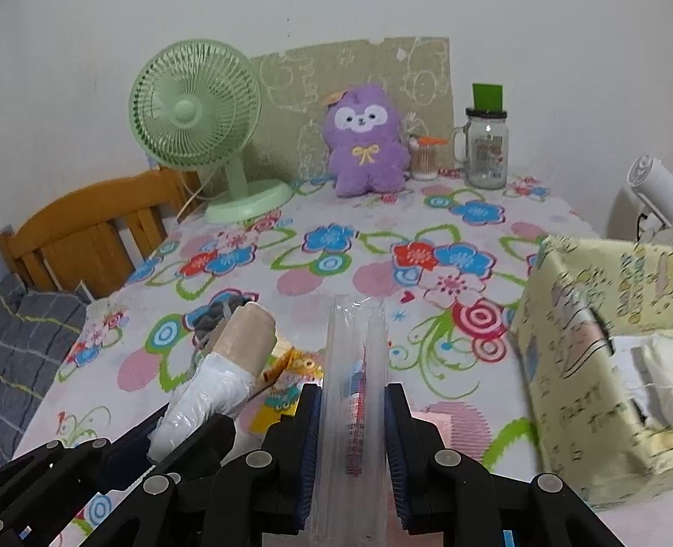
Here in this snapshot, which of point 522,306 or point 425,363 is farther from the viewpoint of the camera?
point 425,363

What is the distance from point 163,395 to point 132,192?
2.115 feet

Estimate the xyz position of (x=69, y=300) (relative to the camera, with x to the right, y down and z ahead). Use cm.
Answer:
(-81.8, 5.4, 78.9)

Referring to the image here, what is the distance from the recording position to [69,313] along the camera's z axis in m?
0.75

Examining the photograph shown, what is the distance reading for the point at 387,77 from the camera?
58.3 centimetres

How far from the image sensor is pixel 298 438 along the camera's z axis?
0.09 meters

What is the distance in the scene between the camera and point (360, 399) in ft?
0.36

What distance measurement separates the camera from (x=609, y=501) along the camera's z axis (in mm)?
92

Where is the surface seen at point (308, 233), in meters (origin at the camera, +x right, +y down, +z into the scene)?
(-0.040, -0.057, 0.478)

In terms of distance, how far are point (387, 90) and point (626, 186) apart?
0.65m

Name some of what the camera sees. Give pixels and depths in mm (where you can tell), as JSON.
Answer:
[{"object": "yellow patterned box", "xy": [643, 351]}, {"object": "clear plastic packet", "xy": [353, 416]}, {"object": "purple plush", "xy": [364, 140], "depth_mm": 543}]

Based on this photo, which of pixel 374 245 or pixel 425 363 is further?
pixel 374 245

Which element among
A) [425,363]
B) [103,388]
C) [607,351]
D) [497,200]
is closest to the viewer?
[607,351]

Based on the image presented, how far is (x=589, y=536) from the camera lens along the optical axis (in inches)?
1.50

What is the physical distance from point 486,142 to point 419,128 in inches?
6.87

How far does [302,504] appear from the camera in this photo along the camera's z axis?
67 millimetres

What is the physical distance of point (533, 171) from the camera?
2.113 feet

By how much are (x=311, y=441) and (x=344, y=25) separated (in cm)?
69.4
